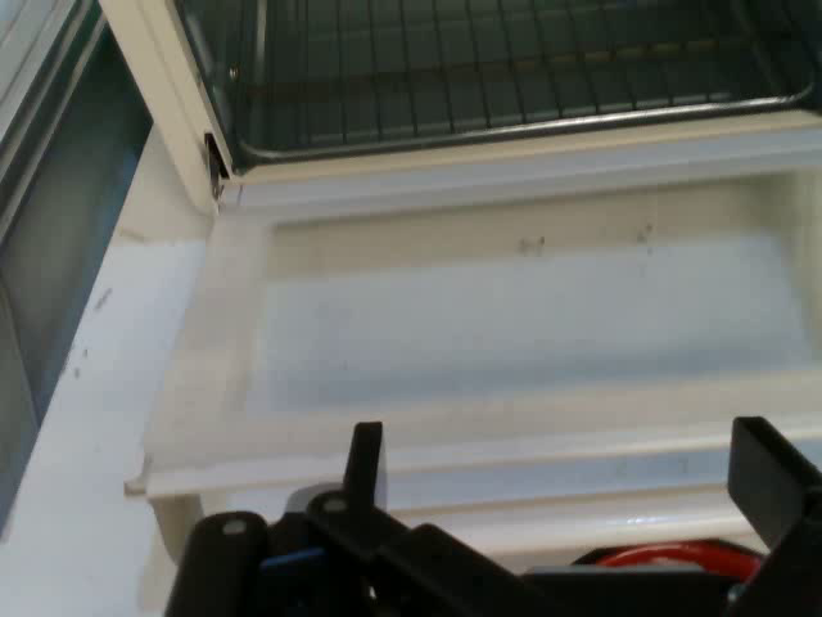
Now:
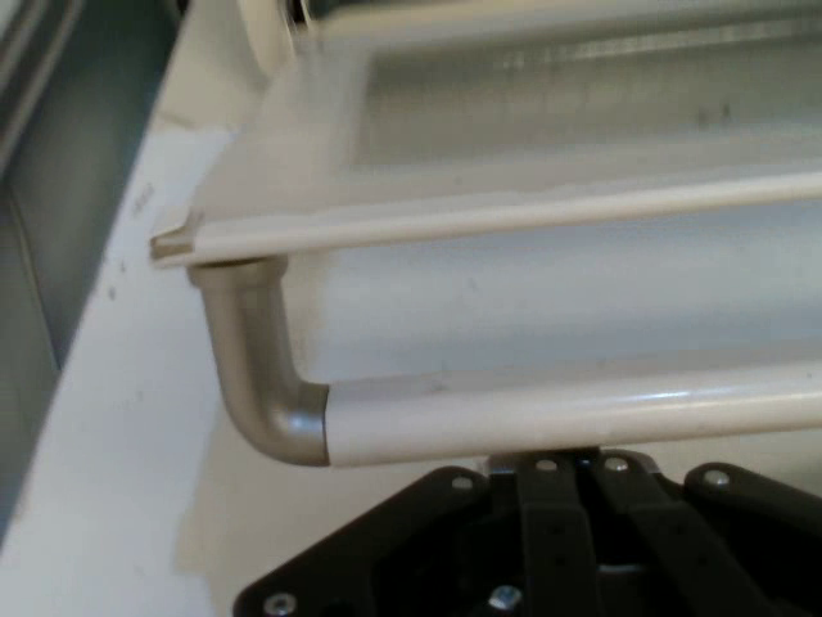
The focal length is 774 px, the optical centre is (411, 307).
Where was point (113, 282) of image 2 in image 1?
[78, 364]
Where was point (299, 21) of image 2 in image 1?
[224, 177]
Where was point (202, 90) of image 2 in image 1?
[155, 210]
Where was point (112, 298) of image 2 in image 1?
[77, 377]
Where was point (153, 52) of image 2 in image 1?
[126, 133]
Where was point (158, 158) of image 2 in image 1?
[118, 266]
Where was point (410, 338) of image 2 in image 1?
[294, 415]
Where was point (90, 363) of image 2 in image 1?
[58, 427]
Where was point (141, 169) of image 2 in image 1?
[105, 274]
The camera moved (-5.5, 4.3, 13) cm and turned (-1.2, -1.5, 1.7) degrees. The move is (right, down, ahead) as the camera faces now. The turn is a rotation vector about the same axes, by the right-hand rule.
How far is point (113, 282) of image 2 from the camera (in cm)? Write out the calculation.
Match in image 1: (78, 364)
Lens distortion: small
Corrected for the turn = (78, 364) rotated by (1.2, 1.5, -1.7) degrees = (104, 357)
Disparity in y = 357 - 282 = 75 px
Pixels from centre = 357 - 307 = 50 px
Depth = (focal length * move down - pixels from centre * move ahead) / disparity = (774 * 4.3 - 50 * 13) / 75 = (3328.2 - 650) / 75 = 2678.2 / 75 = 35.7 cm
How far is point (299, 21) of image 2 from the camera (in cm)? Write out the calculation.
Match in image 1: (224, 177)
Lens distortion: small
Corrected for the turn = (224, 177) rotated by (1.2, 1.5, -1.7) degrees = (241, 166)
Disparity in y = 166 - 21 = 145 px
Pixels from centre = 166 - 307 = -141 px
Depth = (focal length * move down - pixels from centre * move ahead) / disparity = (774 * 4.3 - (-141) * 13) / 145 = (3328.2 - (-1833)) / 145 = 5161.2 / 145 = 35.6 cm
